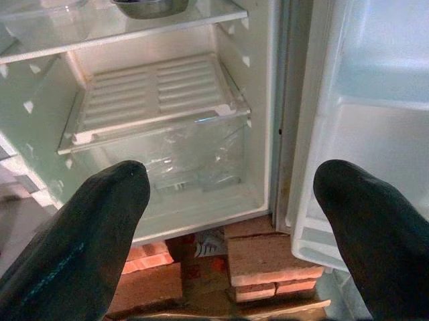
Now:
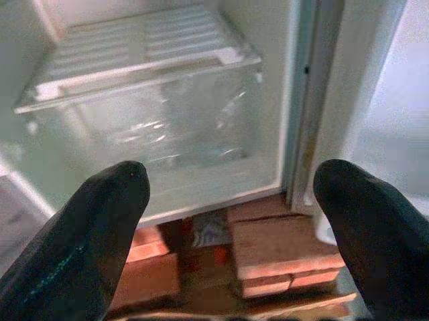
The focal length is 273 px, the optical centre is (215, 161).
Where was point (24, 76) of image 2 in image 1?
[63, 122]
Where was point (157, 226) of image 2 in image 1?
[165, 241]
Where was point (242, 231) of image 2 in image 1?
[236, 246]
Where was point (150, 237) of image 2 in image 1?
[159, 249]
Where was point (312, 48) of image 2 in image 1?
[282, 118]
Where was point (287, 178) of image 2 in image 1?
[272, 203]
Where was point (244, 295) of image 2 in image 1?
[238, 300]
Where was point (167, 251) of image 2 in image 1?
[172, 260]
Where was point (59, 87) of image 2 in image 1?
[92, 135]
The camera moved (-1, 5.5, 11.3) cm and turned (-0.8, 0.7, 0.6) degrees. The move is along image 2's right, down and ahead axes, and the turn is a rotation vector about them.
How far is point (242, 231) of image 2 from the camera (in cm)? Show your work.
Same point in image 1: (236, 246)
Lens distortion: small
Corrected for the turn = (236, 246) rotated by (0.8, -0.7, -0.6) degrees = (233, 242)
Shift in y = 242 − 231 = 11 px
Pixels from centre = 242 − 161 = 81 px
Depth = (focal length × move down − pixels from centre × move ahead) / shift = (273 × 5.5 − 81 × 11.3) / 11 = (1501.5 − 915.3) / 11 = 586.2 / 11 = 53.3 cm
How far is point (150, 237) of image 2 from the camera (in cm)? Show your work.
Same point in image 1: (159, 249)
Lens distortion: small
Corrected for the turn = (159, 249) rotated by (0.8, -0.7, -0.6) degrees = (157, 246)
Shift in y = 246 − 237 = 9 px, too small to triangulate
Estimated depth ≈ 60.1 cm
